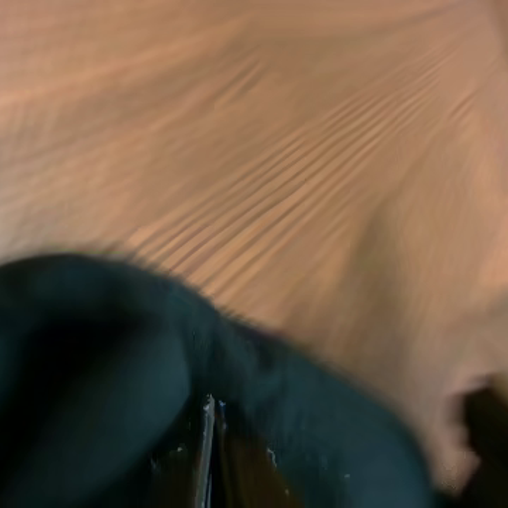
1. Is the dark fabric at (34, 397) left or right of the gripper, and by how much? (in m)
0.040 m to the left
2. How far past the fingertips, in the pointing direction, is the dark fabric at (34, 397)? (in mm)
8 mm
